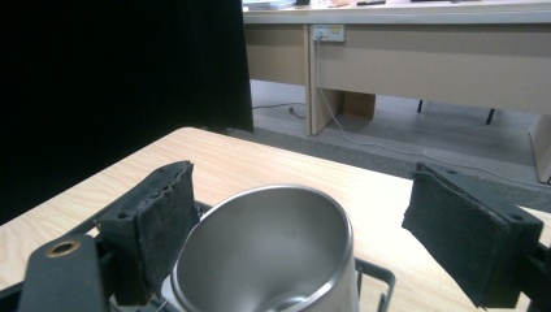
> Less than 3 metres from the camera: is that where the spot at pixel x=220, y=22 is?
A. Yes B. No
A
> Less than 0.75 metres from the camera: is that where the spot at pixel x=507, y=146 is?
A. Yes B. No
B
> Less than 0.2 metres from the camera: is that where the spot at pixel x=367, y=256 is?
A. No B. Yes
A
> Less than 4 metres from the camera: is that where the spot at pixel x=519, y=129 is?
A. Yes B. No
A
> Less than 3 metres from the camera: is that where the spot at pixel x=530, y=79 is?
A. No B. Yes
B
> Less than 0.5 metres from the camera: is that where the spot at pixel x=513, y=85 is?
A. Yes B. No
B
